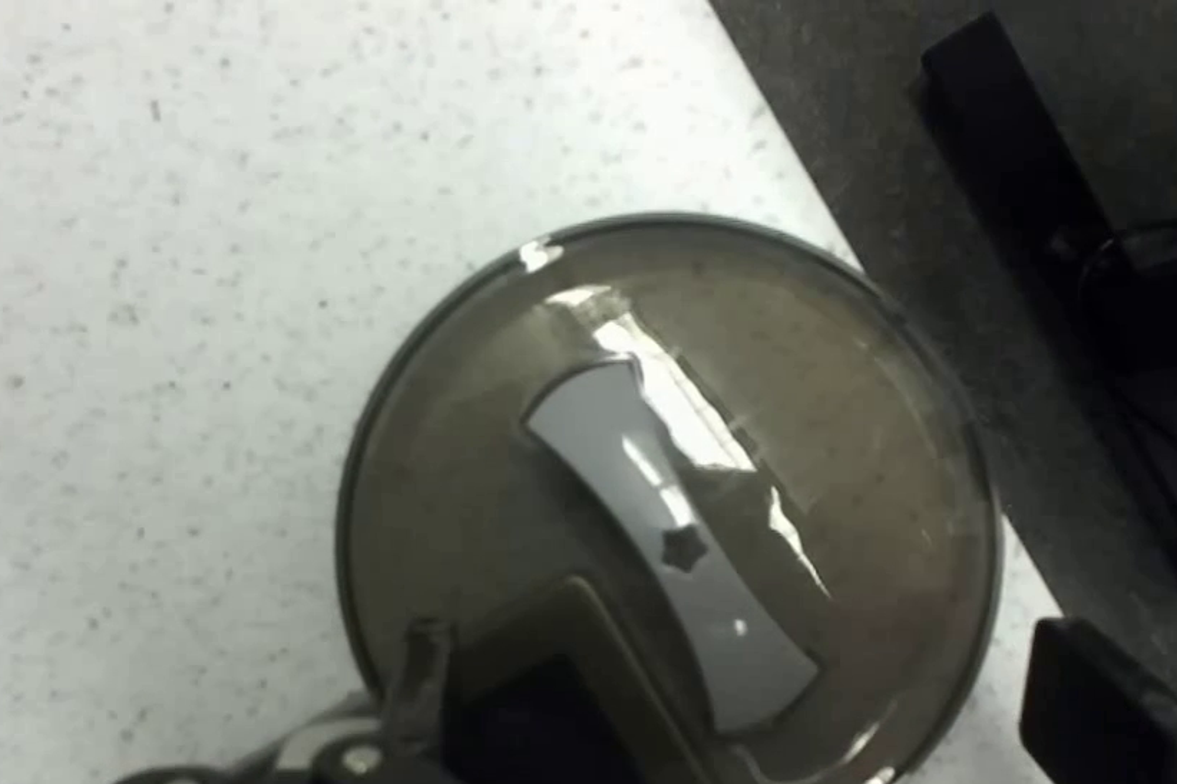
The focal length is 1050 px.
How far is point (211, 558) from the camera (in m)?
0.190
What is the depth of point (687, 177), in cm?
18.1
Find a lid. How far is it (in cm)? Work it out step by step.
Location: (667, 460)
Endpoints: (397, 357), (972, 677)
Size in the image = √((972 − 397)² + (677 − 357)²) = 658 px
Actual size ≈ 11.1 cm
Distance = focal length × actual size / size in the image = 1050 × 11.1 / 658 = 17.7 cm
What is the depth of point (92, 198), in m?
0.185
